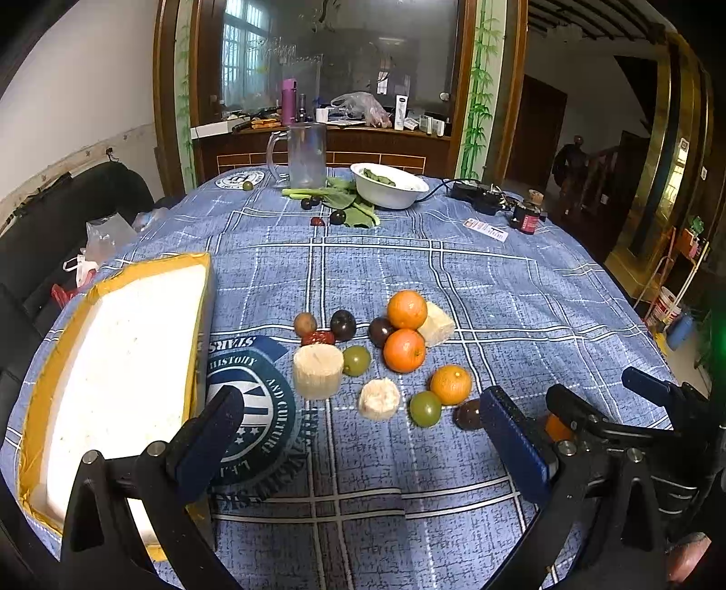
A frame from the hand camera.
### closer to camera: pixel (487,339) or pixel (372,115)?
Pixel (487,339) is closest.

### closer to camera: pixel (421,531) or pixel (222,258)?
Pixel (421,531) is closest.

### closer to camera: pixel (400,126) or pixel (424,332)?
Pixel (424,332) is closest.

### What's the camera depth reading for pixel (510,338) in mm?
Around 266 millimeters.

